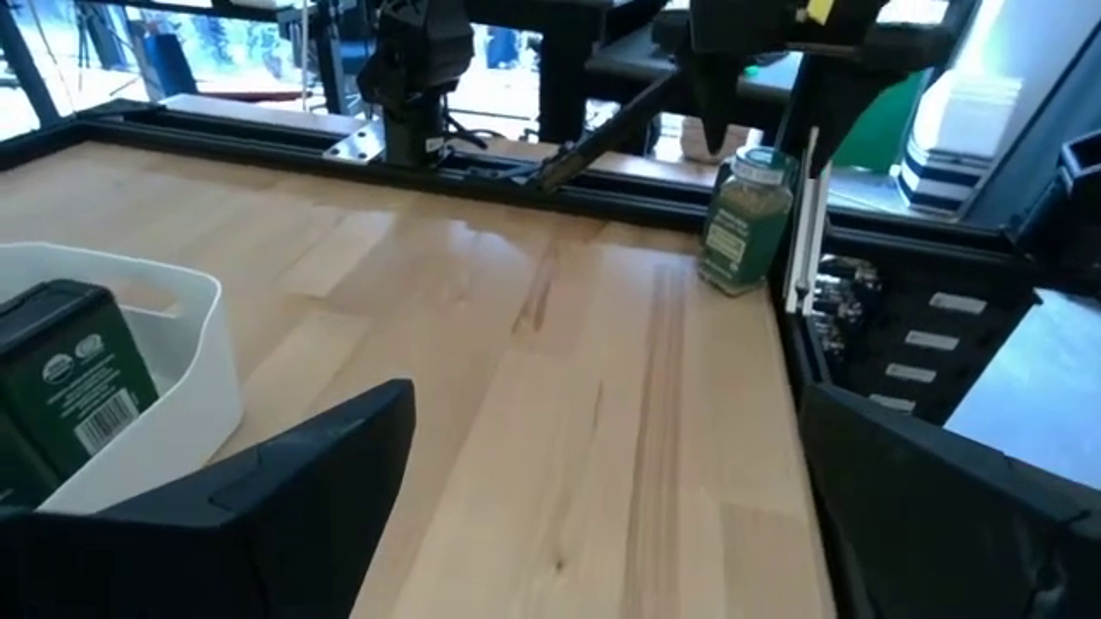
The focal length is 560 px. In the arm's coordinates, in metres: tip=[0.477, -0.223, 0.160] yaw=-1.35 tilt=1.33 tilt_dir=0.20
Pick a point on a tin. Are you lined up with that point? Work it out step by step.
Tin: at (61, 404)
Going straight down, the gripper lands: below the picture
Offset right in the picture ≈ -0.220 m
Offset up in the picture ≈ 0.099 m
Picture right, in the arm's axes = (cos(yaw), sin(yaw)) = (cos(-1.35), sin(-1.35)) = (0.219, -0.976)
Picture up, in the arm's axes = (-sin(yaw), cos(yaw)) = (0.976, 0.219)
Move = offset right × picture right + offset up × picture up = -0.220 × (0.219, -0.976) + 0.099 × (0.976, 0.219) = (0.048, 0.236) m
New position = tip + move = (0.477, -0.223) + (0.048, 0.236) = (0.525, 0.013) m
Distance to move = √(0.048² + 0.236²) = 0.241 m
Lined up (within 0.02 m)? 0.241 ≥ 0.02, so no
